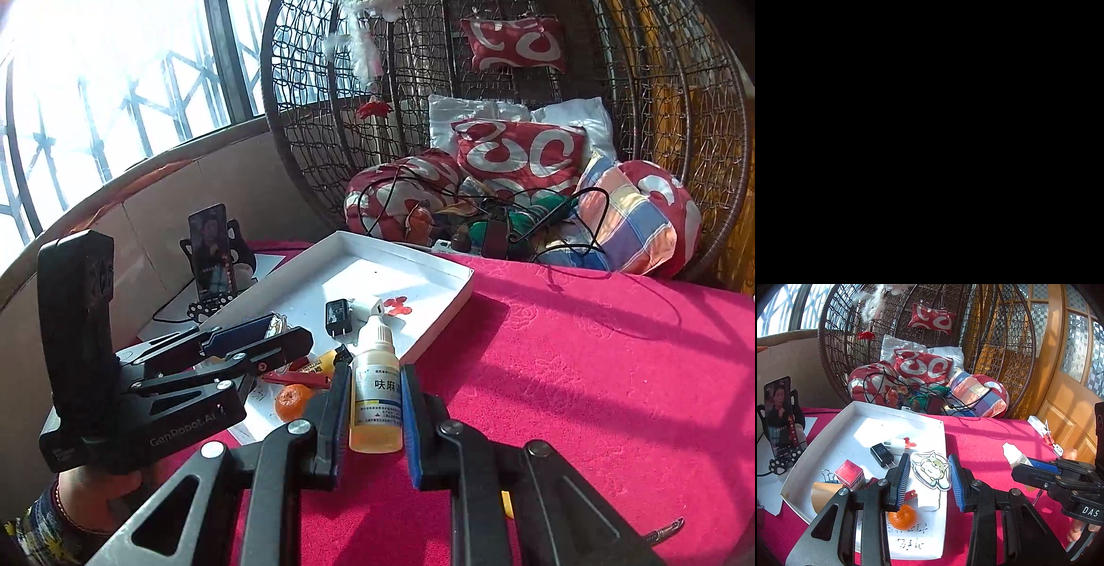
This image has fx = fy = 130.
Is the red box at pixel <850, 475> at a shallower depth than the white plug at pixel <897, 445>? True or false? true
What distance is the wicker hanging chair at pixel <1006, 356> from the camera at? 0.639 metres
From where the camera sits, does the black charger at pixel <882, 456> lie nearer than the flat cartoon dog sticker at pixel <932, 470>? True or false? false
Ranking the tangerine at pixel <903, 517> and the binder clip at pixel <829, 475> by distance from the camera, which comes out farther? the binder clip
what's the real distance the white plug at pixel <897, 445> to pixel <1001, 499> 0.218 metres
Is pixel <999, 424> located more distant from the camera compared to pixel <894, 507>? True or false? true
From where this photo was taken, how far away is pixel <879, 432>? 0.306 metres
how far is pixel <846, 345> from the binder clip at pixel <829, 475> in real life 0.528 metres
